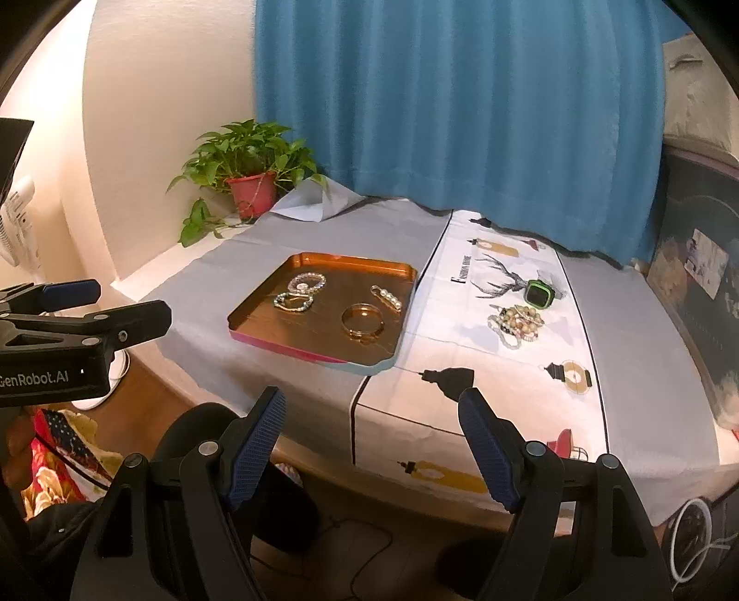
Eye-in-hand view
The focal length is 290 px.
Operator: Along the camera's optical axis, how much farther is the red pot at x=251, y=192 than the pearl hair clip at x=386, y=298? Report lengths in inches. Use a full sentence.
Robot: Seen from the camera, the red pot at x=251, y=192 lies further off than the pearl hair clip at x=386, y=298 by about 8.9 inches.
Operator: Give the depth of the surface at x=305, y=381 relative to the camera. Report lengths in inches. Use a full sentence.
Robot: The camera is separated from the surface at x=305, y=381 by 13.0 inches.
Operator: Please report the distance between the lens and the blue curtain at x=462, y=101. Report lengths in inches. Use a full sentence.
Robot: In this image, the depth of the blue curtain at x=462, y=101 is roughly 22.7 inches.
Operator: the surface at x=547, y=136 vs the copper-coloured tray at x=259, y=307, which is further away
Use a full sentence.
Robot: When the surface at x=547, y=136 and the copper-coloured tray at x=259, y=307 are compared by camera distance, the farther is the surface at x=547, y=136.
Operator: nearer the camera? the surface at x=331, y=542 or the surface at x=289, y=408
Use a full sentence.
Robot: Of the surface at x=289, y=408 and the surface at x=331, y=542, the one nearer the lens is the surface at x=289, y=408.
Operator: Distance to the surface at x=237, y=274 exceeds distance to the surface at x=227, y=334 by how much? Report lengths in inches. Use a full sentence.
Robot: In this image, the surface at x=237, y=274 is behind the surface at x=227, y=334 by roughly 5.5 inches.
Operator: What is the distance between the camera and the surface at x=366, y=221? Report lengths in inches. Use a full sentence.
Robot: Measured from the camera, the surface at x=366, y=221 is 29.5 inches away.
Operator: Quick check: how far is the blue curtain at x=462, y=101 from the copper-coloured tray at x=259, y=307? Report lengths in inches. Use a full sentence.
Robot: The real-world distance between the blue curtain at x=462, y=101 and the copper-coloured tray at x=259, y=307 is approximately 27.9 inches.
